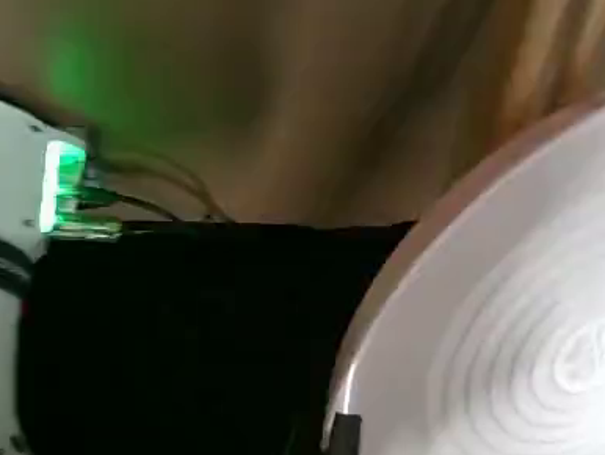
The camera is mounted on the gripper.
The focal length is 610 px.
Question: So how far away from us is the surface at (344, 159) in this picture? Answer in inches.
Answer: ~24.4 in

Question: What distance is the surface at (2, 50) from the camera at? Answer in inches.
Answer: ~17.8 in

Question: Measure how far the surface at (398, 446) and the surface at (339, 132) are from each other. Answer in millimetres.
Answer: ~435 mm

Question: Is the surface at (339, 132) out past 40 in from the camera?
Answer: no

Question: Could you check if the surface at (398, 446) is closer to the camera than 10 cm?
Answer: no

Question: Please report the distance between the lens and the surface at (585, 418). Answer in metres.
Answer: ~0.197 m

